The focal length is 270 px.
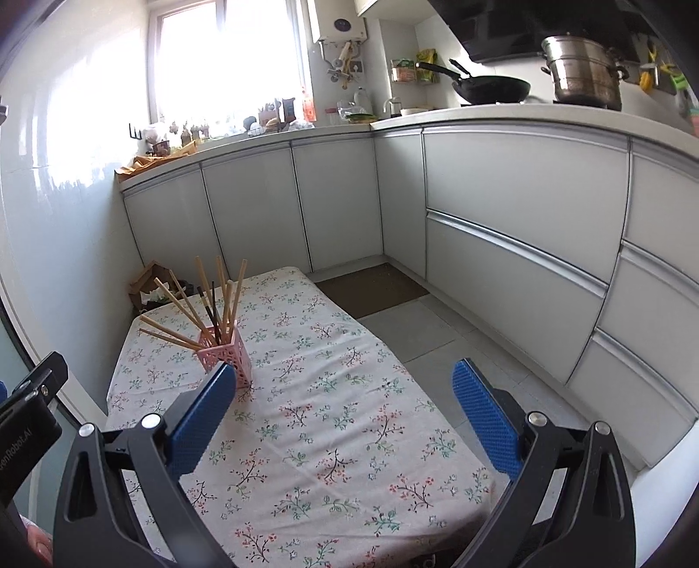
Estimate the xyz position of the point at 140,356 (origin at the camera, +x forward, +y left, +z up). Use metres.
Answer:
(0.514, 0.511, -0.168)

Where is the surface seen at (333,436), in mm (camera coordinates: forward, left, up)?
(340, 15, -208)

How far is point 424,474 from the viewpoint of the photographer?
0.266 m

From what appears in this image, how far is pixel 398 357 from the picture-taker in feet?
2.924

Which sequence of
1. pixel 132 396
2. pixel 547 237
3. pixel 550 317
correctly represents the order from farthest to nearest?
pixel 550 317, pixel 547 237, pixel 132 396

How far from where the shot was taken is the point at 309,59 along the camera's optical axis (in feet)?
4.136

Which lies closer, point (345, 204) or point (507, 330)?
point (507, 330)

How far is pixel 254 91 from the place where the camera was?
1.349 meters

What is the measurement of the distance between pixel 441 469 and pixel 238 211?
1147mm

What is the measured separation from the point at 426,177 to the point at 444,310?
543 mm

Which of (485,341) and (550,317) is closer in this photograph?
(550,317)

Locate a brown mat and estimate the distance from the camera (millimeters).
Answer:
(371, 289), 1312 millimeters

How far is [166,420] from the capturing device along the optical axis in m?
0.066

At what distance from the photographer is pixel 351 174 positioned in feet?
3.921

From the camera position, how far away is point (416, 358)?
0.871m

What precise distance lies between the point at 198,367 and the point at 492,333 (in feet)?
2.974

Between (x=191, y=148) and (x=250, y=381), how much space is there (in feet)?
4.057

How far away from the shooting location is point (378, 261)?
147.1 cm
